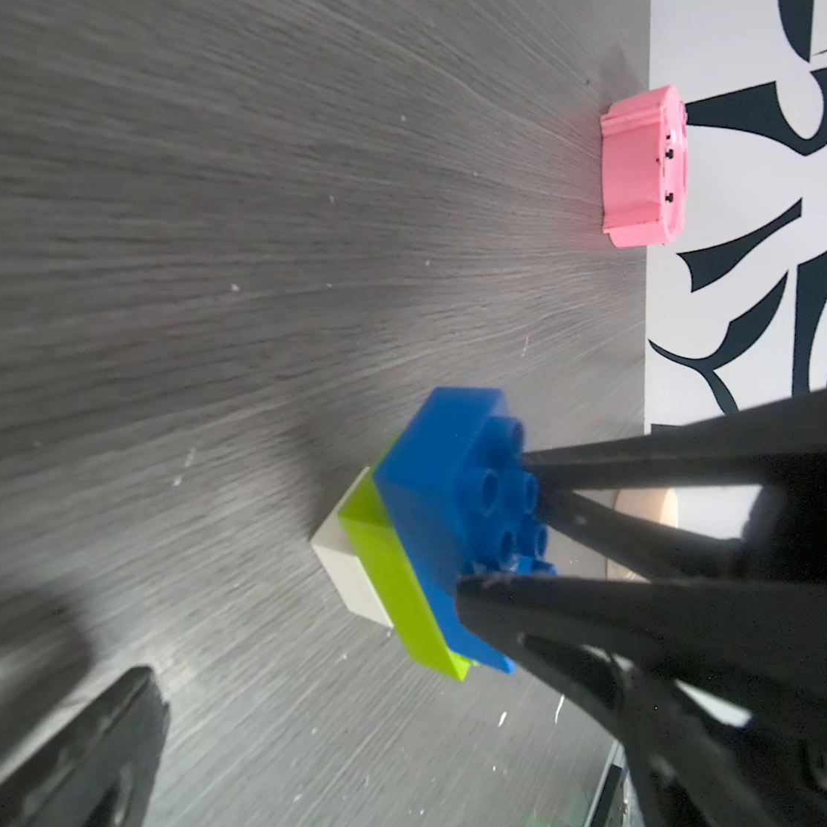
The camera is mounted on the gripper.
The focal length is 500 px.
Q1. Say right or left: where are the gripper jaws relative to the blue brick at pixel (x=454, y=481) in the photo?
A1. left

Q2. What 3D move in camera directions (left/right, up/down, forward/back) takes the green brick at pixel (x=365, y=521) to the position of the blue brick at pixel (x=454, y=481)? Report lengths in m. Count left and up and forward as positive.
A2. [-0.018, 0.013, -0.027]

